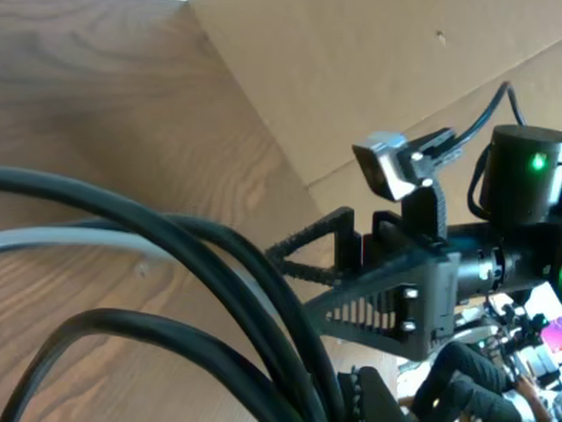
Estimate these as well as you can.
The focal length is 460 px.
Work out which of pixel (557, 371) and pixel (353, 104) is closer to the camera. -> pixel (353, 104)
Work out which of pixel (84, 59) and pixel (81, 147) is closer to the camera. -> pixel (81, 147)
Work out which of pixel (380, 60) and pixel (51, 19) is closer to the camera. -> pixel (51, 19)
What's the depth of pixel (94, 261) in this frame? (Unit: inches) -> 16.2 inches
